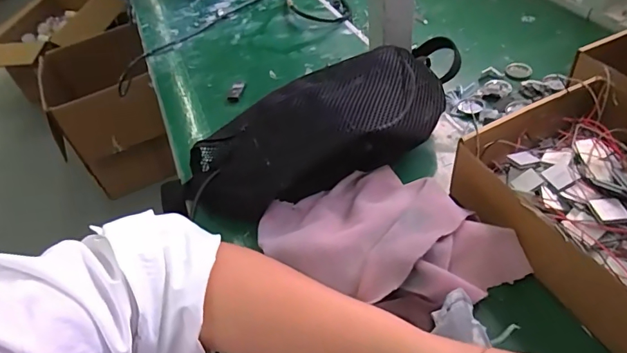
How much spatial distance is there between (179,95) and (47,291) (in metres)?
0.386

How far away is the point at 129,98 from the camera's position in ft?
4.269

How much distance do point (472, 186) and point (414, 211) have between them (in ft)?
0.230

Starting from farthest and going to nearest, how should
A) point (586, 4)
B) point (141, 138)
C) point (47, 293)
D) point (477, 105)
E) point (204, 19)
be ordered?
point (141, 138)
point (204, 19)
point (586, 4)
point (477, 105)
point (47, 293)

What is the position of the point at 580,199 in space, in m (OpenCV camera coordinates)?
(0.198, 0.017, 0.323)

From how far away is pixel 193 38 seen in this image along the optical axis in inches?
27.69

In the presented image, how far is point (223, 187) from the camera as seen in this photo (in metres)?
0.419

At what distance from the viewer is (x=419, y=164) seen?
0.466 meters

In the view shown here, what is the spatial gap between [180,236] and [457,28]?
538mm

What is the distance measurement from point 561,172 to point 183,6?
705 mm

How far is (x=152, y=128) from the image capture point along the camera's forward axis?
4.561 feet

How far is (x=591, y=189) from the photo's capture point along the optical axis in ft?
1.071

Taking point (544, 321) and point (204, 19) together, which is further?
point (204, 19)

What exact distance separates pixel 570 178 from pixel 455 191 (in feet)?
0.315

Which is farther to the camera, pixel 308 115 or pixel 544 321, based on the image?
pixel 308 115

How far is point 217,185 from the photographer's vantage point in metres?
0.420

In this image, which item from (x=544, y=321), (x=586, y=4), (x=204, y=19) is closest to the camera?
(x=544, y=321)

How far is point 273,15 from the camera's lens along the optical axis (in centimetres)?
73.8

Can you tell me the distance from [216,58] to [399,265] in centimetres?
45.3

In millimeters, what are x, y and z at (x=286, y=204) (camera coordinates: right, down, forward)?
(-25, 26, 405)

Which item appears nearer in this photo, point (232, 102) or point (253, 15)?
point (232, 102)

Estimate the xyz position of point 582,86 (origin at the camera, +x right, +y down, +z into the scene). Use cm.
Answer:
(24.5, -8.2, 39.7)

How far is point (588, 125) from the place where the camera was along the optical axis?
376mm
